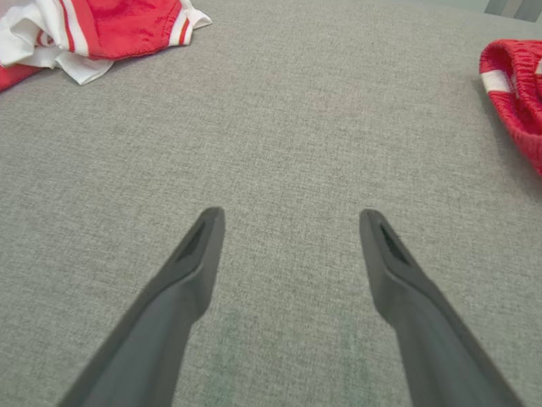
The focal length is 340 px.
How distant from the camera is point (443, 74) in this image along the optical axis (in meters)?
0.240

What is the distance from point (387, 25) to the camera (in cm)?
29.6

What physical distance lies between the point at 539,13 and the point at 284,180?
712 millimetres

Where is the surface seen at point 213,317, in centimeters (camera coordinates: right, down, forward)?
(-2.4, 4.8, 14.1)

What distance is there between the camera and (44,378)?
132 mm

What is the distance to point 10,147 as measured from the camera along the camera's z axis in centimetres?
19.4

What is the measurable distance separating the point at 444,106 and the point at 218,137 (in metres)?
0.148

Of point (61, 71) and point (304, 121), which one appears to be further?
point (61, 71)

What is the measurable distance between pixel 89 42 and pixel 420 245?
0.240 m

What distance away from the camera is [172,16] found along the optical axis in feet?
0.841

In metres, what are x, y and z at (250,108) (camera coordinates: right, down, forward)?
(-0.013, -0.060, 0.212)

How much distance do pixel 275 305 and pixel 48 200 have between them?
0.127m

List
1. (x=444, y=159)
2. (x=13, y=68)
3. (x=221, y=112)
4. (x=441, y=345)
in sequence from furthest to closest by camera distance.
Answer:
(x=13, y=68) → (x=221, y=112) → (x=444, y=159) → (x=441, y=345)

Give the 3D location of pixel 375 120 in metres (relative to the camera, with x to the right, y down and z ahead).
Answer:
(0.065, -0.051, 0.206)

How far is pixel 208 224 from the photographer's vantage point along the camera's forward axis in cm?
9.5

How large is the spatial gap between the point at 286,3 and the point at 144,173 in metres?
0.246

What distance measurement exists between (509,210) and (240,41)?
22.2 cm

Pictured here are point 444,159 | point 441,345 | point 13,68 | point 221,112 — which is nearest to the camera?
point 441,345

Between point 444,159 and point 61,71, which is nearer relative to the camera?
point 444,159

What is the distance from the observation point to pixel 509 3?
23.23 inches

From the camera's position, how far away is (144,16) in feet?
0.835

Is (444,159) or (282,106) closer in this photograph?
(444,159)

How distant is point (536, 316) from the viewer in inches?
5.41
